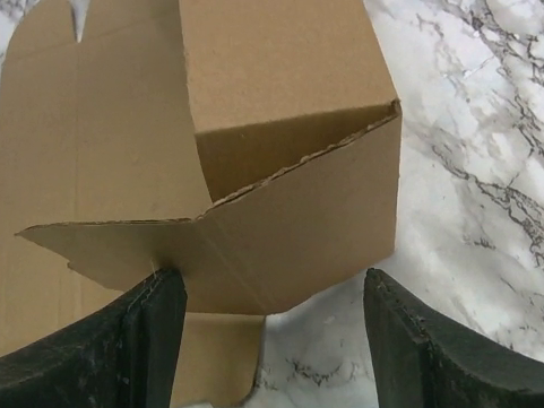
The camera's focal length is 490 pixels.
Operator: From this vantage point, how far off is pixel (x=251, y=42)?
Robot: It's 130 millimeters away.
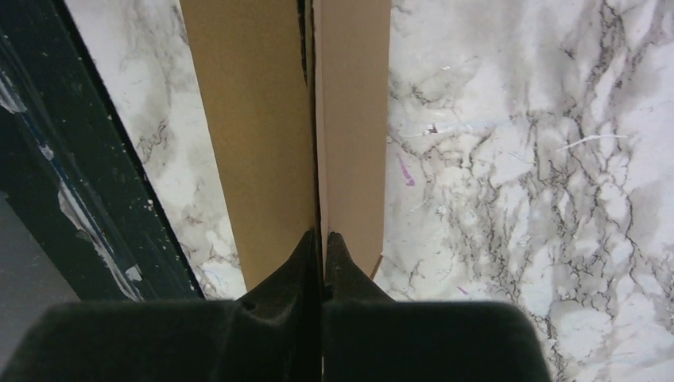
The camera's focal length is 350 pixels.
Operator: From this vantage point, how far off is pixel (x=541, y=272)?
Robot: It's 270 millimeters away.
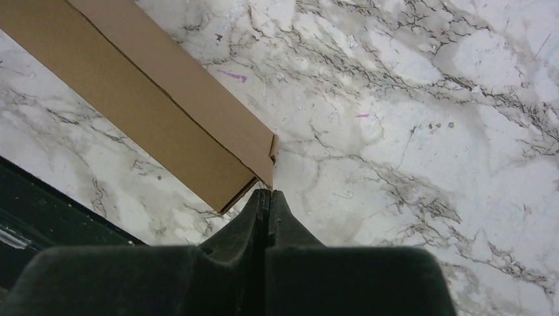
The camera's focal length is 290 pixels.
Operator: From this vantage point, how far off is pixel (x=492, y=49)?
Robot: It's 248 millimeters away.
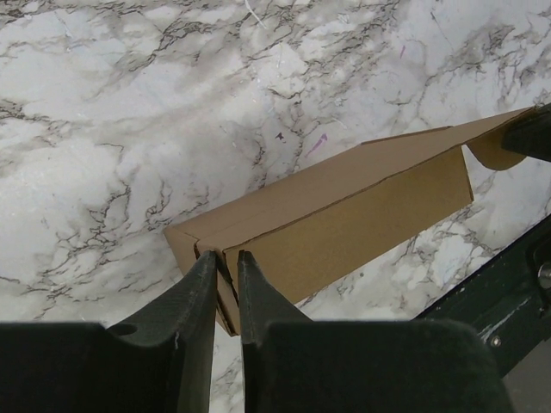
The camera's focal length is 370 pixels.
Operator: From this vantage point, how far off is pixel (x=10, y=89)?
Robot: It's 212 millimeters away.
